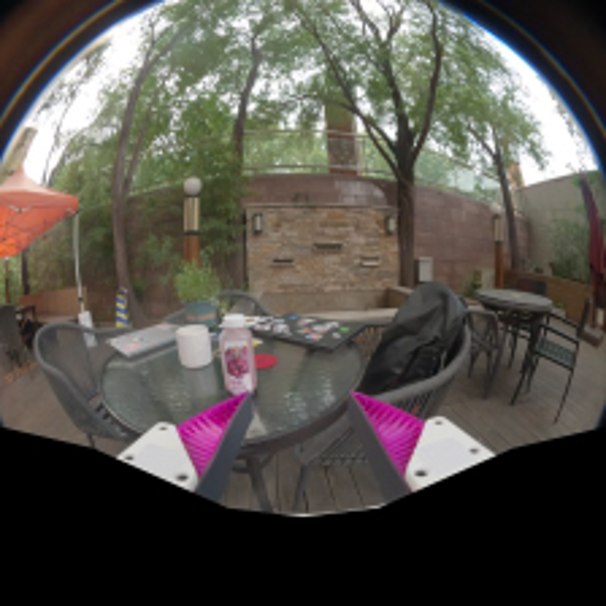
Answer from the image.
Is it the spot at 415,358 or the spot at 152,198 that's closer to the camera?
The spot at 415,358
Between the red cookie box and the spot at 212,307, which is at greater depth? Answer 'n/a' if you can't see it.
n/a
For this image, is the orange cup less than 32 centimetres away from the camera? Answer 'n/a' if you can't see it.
n/a
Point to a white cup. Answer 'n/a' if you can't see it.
193,347
